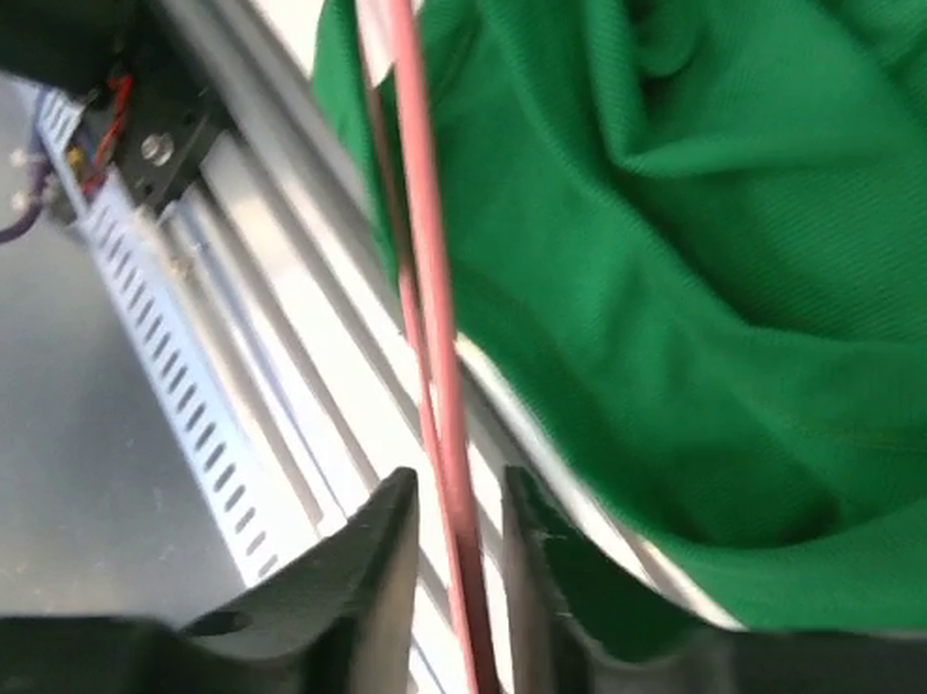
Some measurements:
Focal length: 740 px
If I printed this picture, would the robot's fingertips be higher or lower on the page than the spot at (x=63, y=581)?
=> Higher
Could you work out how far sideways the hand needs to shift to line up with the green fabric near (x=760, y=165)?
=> 6.5 cm to the right
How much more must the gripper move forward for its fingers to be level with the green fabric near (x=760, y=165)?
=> Approx. 5.8 cm
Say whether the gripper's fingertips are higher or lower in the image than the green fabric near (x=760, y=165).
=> Lower
